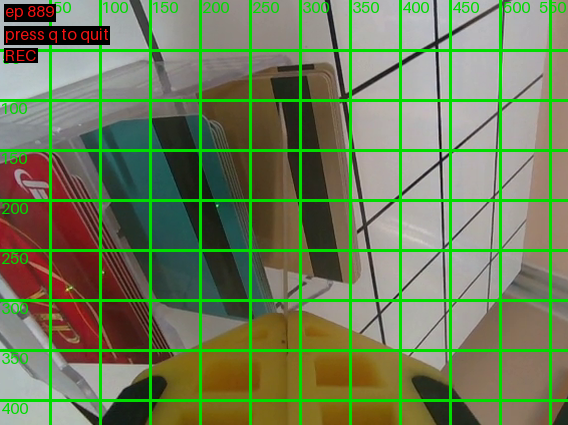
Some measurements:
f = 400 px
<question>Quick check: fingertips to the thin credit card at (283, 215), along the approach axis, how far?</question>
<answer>63 millimetres</answer>
